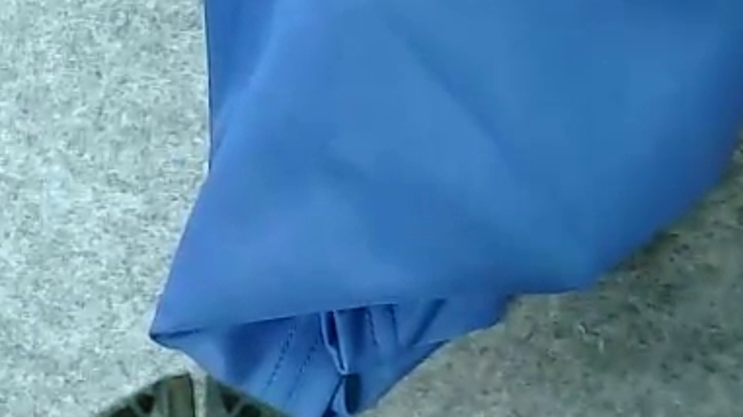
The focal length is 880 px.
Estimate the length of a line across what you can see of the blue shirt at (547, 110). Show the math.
Real span ≈ 13.2 cm
Endpoints: (209, 68), (737, 135)
Span in pixels = √((737 − 209)² + (135 − 68)²) = 532 px
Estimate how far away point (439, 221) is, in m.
0.203
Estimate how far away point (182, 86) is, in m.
0.274
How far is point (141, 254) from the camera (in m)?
0.274
